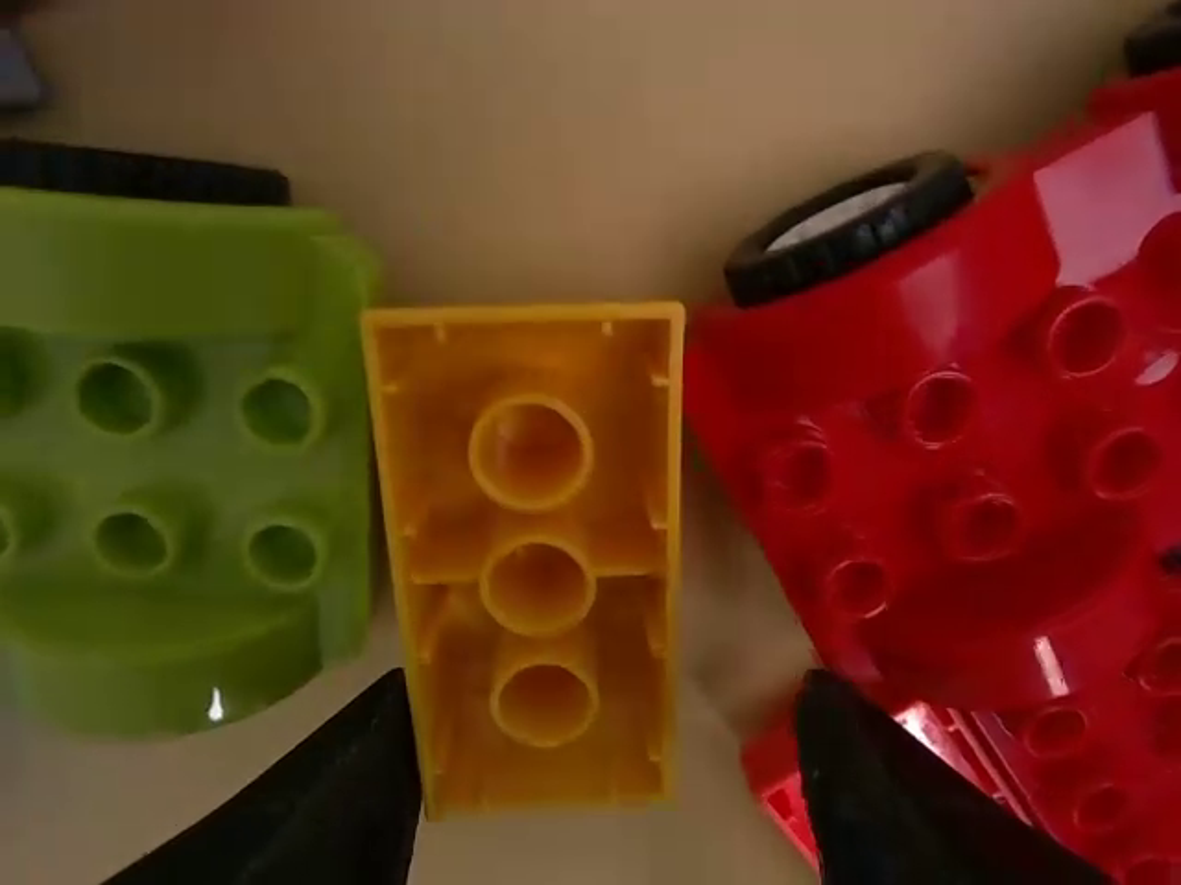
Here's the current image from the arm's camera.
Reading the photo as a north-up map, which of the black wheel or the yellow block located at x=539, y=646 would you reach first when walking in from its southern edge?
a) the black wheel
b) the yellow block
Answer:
b
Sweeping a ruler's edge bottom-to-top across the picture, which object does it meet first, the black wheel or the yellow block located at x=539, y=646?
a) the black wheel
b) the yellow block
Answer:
b
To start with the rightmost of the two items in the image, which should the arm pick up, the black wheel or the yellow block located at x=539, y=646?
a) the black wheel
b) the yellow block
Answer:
a
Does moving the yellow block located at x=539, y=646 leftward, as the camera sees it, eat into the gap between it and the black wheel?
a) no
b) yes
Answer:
a
